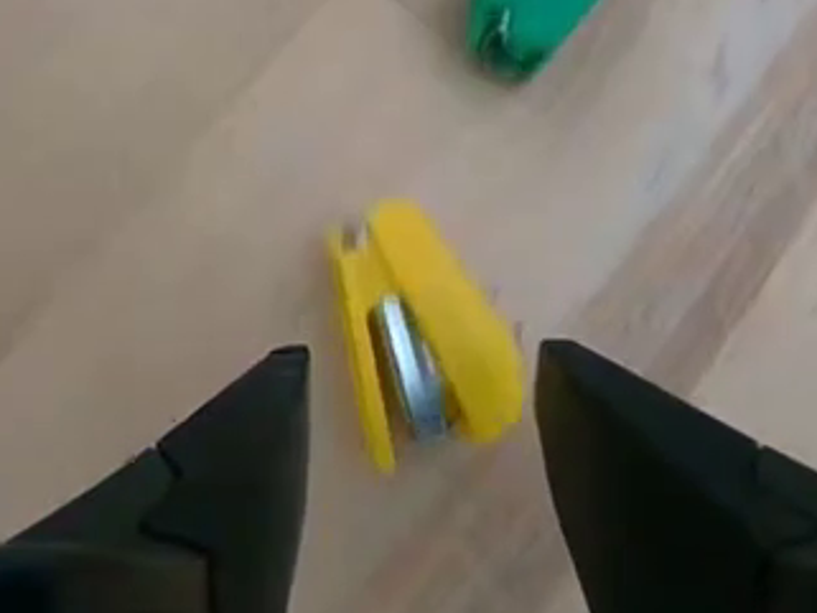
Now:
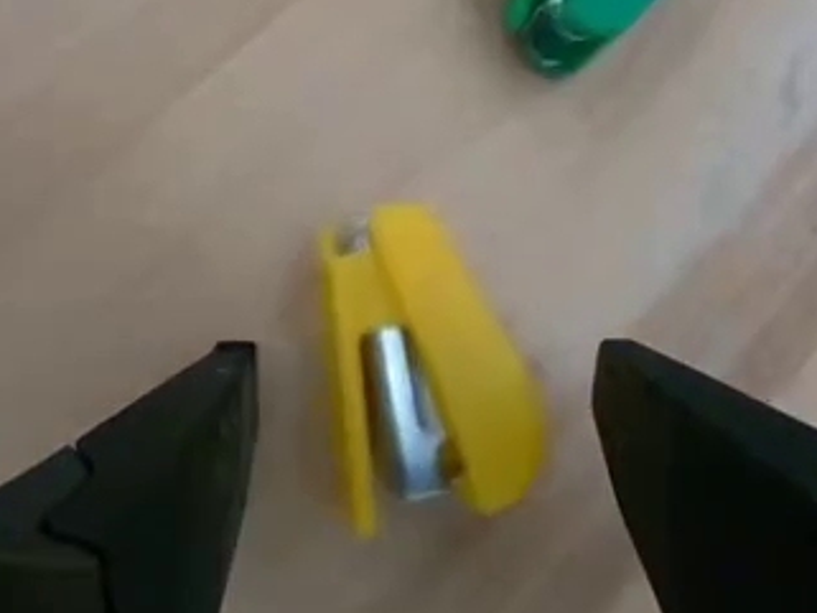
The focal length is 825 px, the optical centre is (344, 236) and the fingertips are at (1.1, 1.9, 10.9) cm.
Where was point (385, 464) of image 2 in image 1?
[396, 411]
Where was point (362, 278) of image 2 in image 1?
[366, 266]
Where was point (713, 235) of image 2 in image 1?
[663, 201]
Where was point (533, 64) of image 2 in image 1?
[493, 77]
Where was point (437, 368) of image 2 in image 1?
[433, 337]
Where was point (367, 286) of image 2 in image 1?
[370, 271]
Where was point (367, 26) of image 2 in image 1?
[353, 59]
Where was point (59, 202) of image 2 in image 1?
[119, 227]
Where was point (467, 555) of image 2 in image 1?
[473, 485]
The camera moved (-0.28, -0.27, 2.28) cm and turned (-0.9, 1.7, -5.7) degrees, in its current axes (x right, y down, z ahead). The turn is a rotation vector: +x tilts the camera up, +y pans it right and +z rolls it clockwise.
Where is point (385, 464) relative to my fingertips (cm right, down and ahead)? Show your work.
Match in image 1: (396, 411)
Lens distortion: small
With the camera's turn undone = (396, 411) rotated by (0.9, -1.7, 5.7) degrees = (354, 400)
Shift in y = 400 − 464 = -64 px
Pixels from centre = 400 − 236 = 164 px
Depth = (focal length × move down − pixels from centre × move ahead) ÷ shift = (825 × (-0.27) − 164 × 2.28) ÷ (-64) = (-222.75 − 373.92) ÷ (-64) = -596.67 ÷ (-64) = 9.3 cm
Right of the camera = (x − centre x) × depth ÷ focal length = (385 − 344) × 9.3 ÷ 825 = 0.5 cm
Down from the camera = (y − centre y) × depth ÷ focal length = (464 − 236) × 9.3 ÷ 825 = 2.6 cm
Offset = (right, down, depth) − fingertips = (0.5, 2.6, 9.3) − (1.1, 1.9, 10.9) = (-0.6, 0.7, -1.6) cm
Is that point where the fingertips would close? yes
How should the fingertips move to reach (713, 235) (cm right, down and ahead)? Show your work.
Match in image 1: (663, 201)
Lens distortion: small
With the camera's turn undone = (663, 201) rotated by (0.9, -1.7, 5.7) degrees = (638, 219)
Shift in x = 638 − 713 = -75 px
Pixels from centre = 638 − 344 = 294 px
Depth = (focal length × move right − pixels from centre × move ahead) ÷ shift = (825 × (-0.28) − 294 × 2.28) ÷ (-75) = (-231 − 670.32) ÷ (-75) = -901.32 ÷ (-75) = 12.0 cm
Right of the camera = (x − centre x) × depth ÷ focal length = (713 − 344) × 12.0 ÷ 825 = 5.4 cm
Down from the camera = (y − centre y) × depth ÷ focal length = (235 − 236) × 12.0 ÷ 825 = 0.0 cm
Offset = (right, down, depth) − fingertips = (5.4, 0.0, 12.0) − (1.1, 1.9, 10.9) = (4.3, -1.9, 1.1) cm
Is that point where the fingertips would close? no
